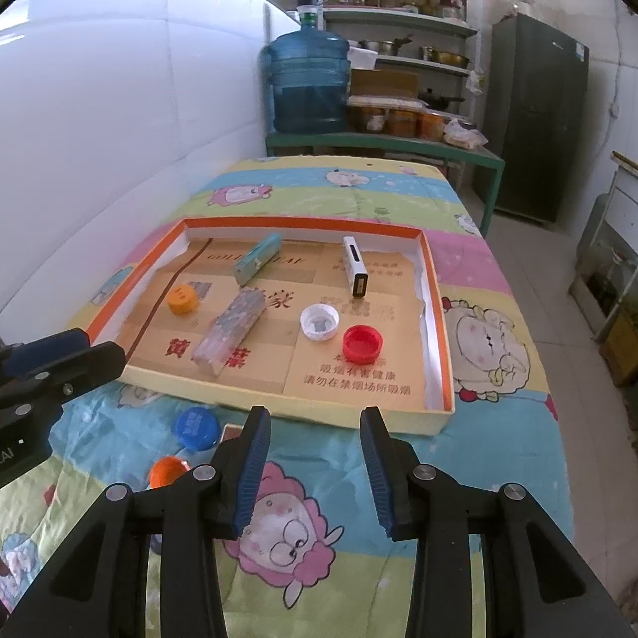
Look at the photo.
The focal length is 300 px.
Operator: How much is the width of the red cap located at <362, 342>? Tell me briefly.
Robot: Around 31 millimetres across.
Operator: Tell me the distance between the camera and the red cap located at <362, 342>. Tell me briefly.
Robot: Approximately 239 millimetres.
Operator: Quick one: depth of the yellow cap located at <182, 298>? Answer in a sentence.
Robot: It's 261 millimetres away.
